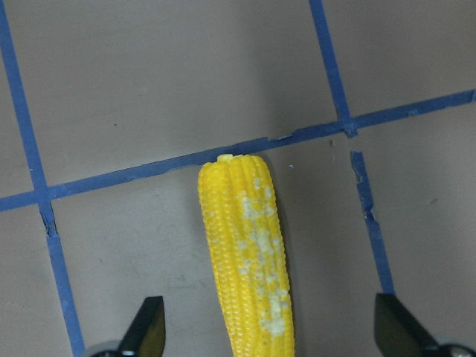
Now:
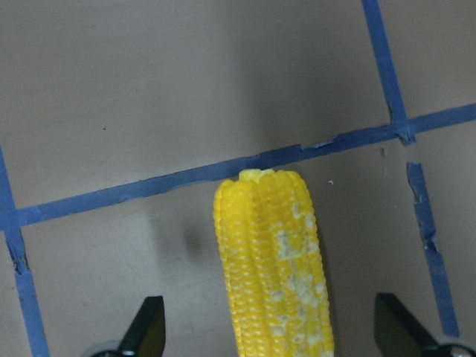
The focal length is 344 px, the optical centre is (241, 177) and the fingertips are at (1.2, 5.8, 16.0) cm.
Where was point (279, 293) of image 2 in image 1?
[244, 243]
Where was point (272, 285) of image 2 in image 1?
[239, 237]
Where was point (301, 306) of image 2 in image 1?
[260, 253]
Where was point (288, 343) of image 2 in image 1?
[251, 280]
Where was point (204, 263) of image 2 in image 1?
[193, 228]
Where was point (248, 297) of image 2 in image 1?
[222, 247]
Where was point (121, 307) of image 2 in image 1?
[129, 262]
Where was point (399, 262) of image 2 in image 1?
[345, 228]
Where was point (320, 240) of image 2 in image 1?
[280, 208]
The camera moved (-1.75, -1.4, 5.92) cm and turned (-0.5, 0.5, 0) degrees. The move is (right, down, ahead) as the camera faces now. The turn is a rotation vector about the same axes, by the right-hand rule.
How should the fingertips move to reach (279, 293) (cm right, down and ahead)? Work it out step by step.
Match in image 1: (244, 243)
Lens distortion: small
Without the rotation = (244, 243) rotated by (0.5, -0.5, 0) degrees = (241, 240)
Disparity in y = 240 − 293 = -53 px
Pixels from centre = 240 − 177 = 63 px
Depth = (focal length × move down − pixels from centre × move ahead) / disparity = (344 × (-1.4) − 63 × 5.92) / (-53) = (-481.6 − 372.96) / (-53) = -854.56 / (-53) = 16.1 cm
Right of the camera = (x − centre x) × depth / focal length = (279 − 241) × 16.1 / 344 = 1.8 cm
Down from the camera = (y − centre y) × depth / focal length = (293 − 177) × 16.1 / 344 = 5.4 cm
From the fingertips = (right, down, depth) − fingertips = (1.8, 5.4, 16.1) − (1.2, 5.8, 16.0) = (0.6, -0.4, 0.1) cm
Would the fingertips close on that exact spot? yes
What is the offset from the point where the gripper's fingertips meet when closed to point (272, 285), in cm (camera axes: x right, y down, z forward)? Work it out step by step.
Match in image 1: (239, 237)
Lens distortion: small
Without the rotation = (239, 237) rotated by (0.5, -0.5, 0) degrees = (236, 234)
Disparity in y = 234 − 285 = -51 px
Pixels from centre = 234 − 177 = 57 px
Depth = (focal length × move down − pixels from centre × move ahead) / disparity = (344 × (-1.4) − 57 × 5.92) / (-51) = (-481.6 − 337.44) / (-51) = -819.04 / (-51) = 16.1 cm
Right of the camera = (x − centre x) × depth / focal length = (272 − 241) × 16.1 / 344 = 1.5 cm
Down from the camera = (y − centre y) × depth / focal length = (285 − 177) × 16.1 / 344 = 5.1 cm
From the fingertips = (right, down, depth) − fingertips = (1.5, 5.1, 16.1) − (1.2, 5.8, 16.0) = (0.3, -0.7, 0.1) cm
Would the fingertips close on that exact spot? yes
